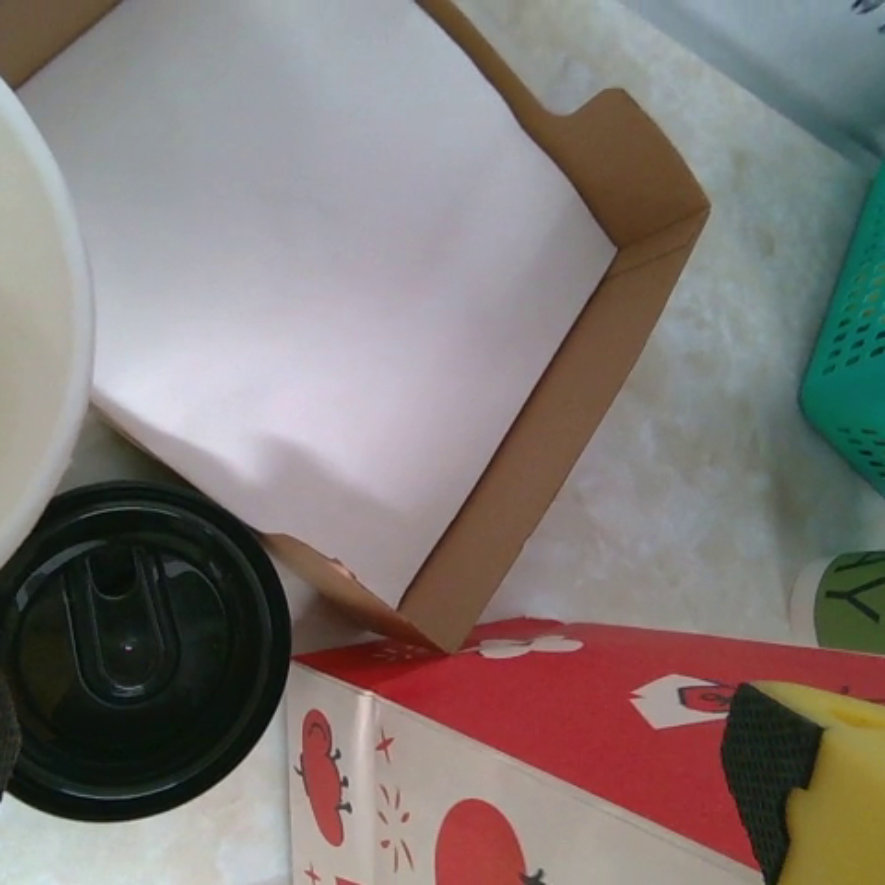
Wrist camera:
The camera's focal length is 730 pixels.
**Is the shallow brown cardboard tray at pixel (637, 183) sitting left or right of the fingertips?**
right

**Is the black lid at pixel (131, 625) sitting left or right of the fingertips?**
left

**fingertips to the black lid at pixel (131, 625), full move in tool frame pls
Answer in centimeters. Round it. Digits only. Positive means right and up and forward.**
-7, -7, 10

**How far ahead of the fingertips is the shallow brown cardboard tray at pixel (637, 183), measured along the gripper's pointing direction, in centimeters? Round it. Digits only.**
25

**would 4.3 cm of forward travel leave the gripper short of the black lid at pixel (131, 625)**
Yes

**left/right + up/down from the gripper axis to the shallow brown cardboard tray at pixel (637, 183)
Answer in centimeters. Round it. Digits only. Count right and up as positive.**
11, 4

